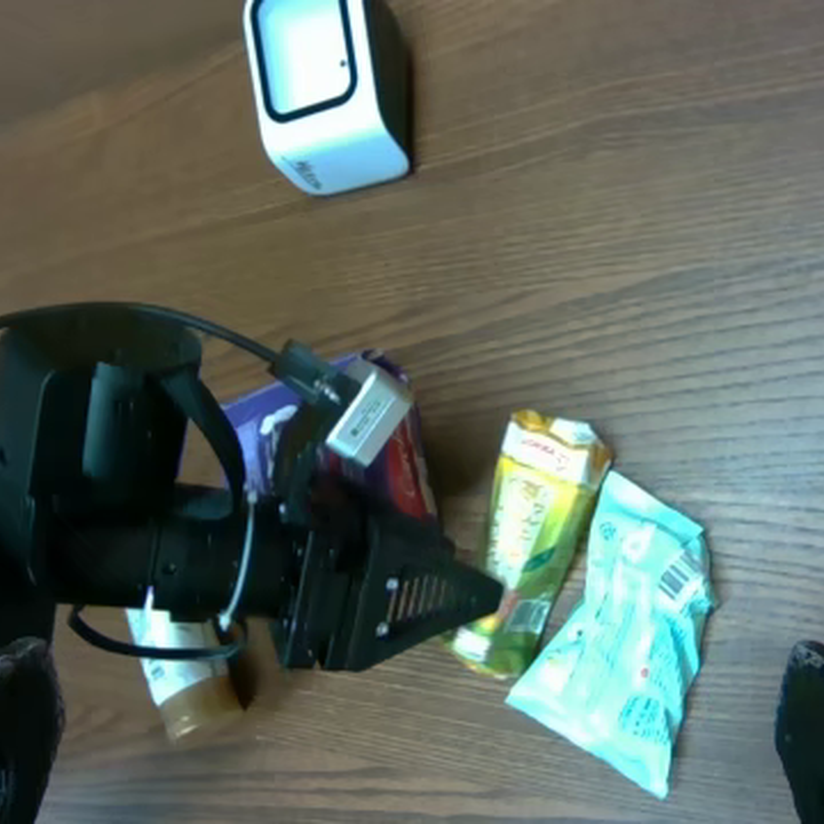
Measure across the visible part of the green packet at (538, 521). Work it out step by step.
True size: about 13.5 cm
Edge pixels: (499, 675), (564, 420)
Size in pixels = sqrt((564 - 499)^2 + (675 - 420)^2) = 263 px
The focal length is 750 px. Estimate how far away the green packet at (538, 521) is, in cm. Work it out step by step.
Depth = focal length * true size / size in pixels = 750 * 13.5 / 263 = 38.5 cm
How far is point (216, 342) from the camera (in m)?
0.564
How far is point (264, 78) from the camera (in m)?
0.483
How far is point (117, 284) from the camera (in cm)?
62.9
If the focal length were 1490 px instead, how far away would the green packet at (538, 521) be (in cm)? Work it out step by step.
Depth = focal length * true size / size in pixels = 1490 * 13.5 / 263 = 76.5 cm
